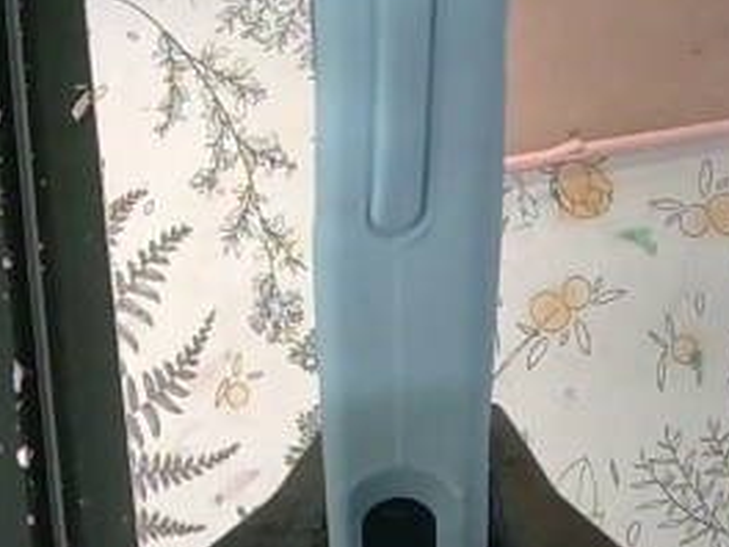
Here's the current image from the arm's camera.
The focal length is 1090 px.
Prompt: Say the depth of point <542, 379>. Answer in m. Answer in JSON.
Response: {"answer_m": 0.33}

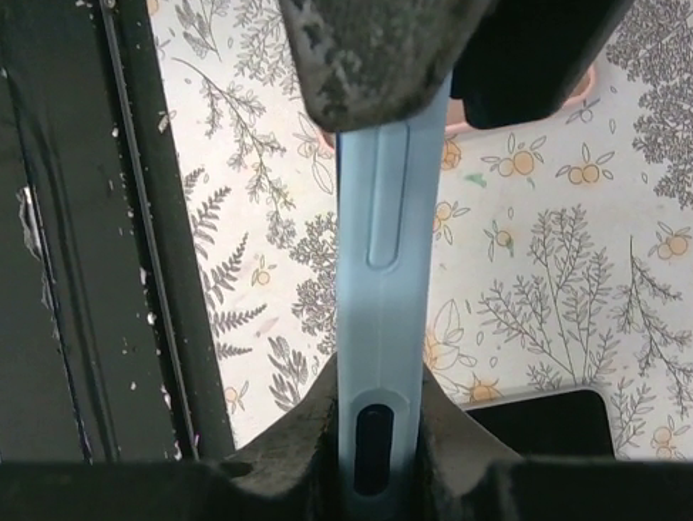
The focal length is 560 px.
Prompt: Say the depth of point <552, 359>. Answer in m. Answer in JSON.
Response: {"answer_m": 0.30}

